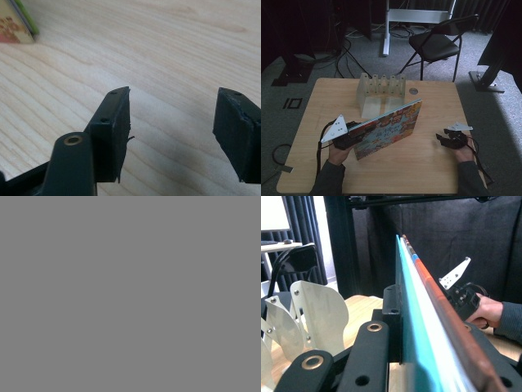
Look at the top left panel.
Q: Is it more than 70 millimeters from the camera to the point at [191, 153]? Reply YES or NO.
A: YES
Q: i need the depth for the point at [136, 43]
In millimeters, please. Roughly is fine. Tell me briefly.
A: It's 166 millimeters away.
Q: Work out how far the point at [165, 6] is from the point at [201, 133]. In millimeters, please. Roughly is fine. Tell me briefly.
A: My estimate is 121 millimeters.
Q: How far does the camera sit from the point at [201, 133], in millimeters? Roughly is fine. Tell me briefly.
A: Roughly 125 millimeters.
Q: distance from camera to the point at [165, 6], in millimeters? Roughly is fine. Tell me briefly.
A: Approximately 186 millimeters.
